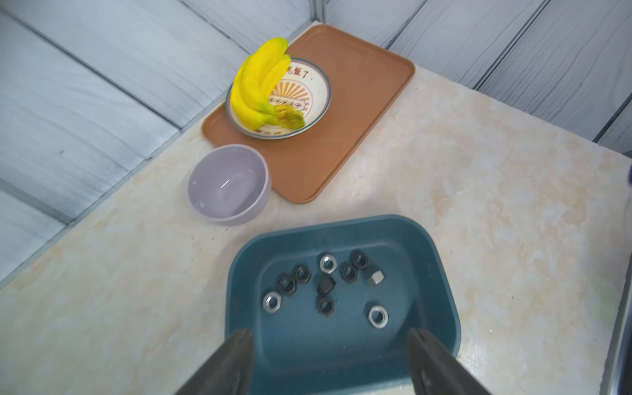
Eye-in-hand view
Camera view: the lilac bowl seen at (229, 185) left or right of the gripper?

left

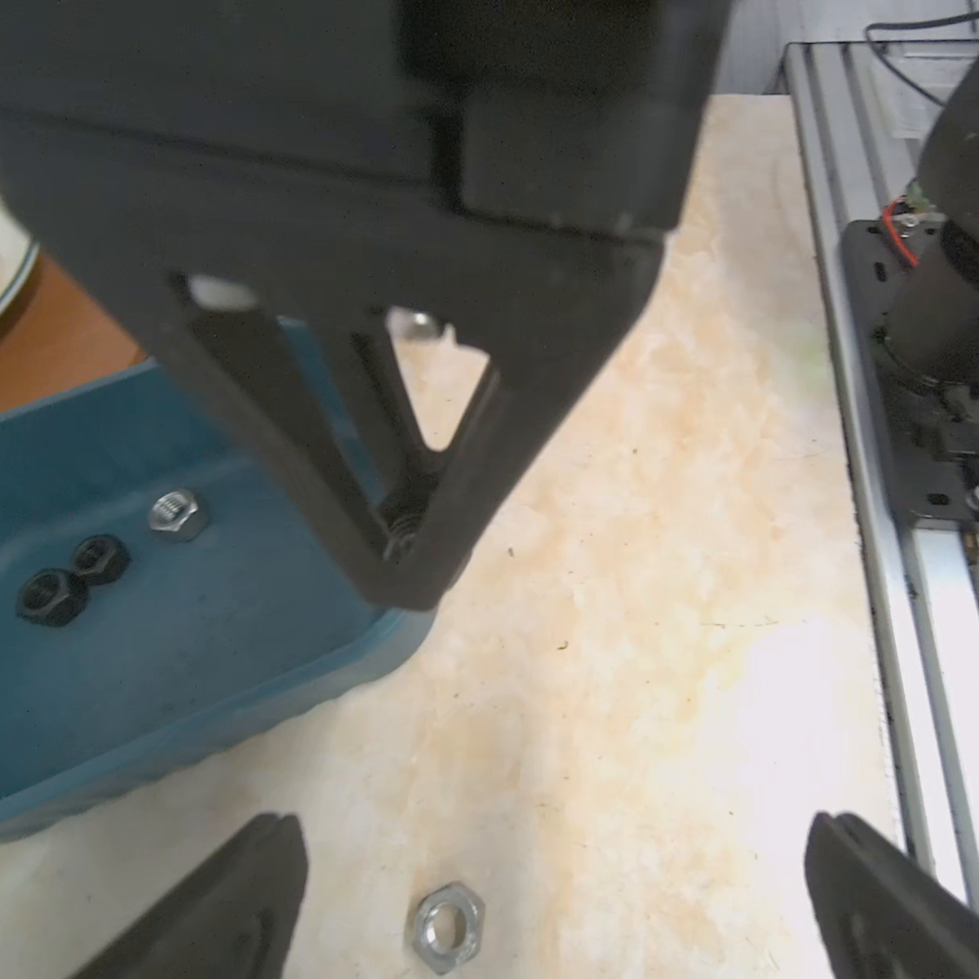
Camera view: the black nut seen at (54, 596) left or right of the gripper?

left

